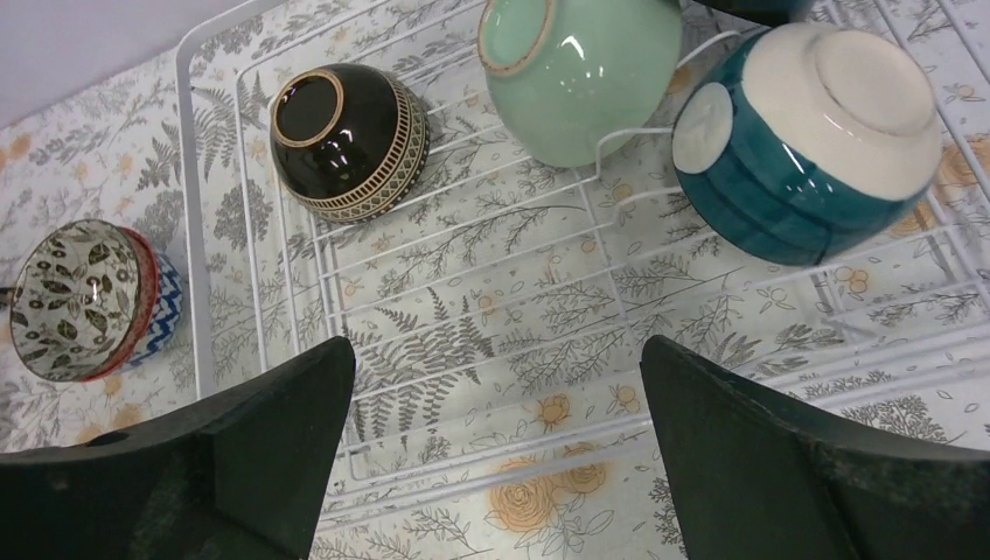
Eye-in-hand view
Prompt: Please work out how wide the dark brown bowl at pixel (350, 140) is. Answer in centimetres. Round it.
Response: Around 10 cm.

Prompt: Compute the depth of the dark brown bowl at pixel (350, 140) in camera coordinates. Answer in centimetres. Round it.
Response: Around 31 cm.

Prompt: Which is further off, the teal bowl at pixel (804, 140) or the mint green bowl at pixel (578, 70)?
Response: The mint green bowl.

